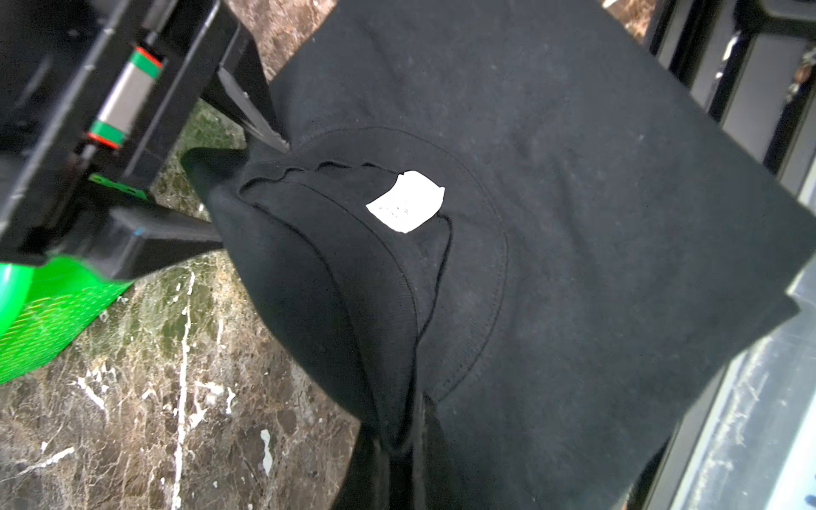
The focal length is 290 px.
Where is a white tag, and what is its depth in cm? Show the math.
Location: (403, 200)
Edge pixels: (385, 224), (431, 180)
Size in pixels = √((431 - 385)² + (224 - 180)²) = 64 px
Physical size ≈ 3.4 cm
Depth = focal length × physical size / size in pixels = 290 × 3.4 / 64 = 15.4 cm
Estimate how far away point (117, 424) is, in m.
0.247
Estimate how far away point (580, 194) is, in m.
0.140
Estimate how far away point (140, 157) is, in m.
0.106
